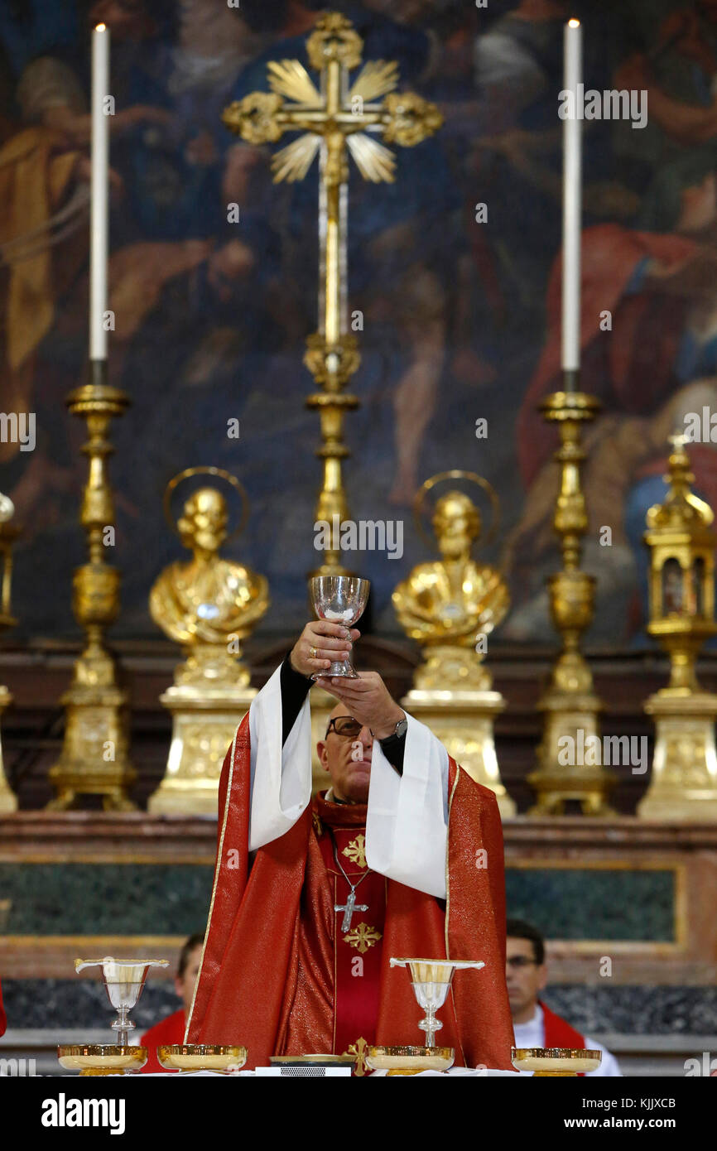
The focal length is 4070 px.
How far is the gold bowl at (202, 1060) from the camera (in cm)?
690.6
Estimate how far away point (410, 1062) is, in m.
6.99
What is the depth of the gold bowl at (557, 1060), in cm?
705.9
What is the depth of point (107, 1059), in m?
7.02
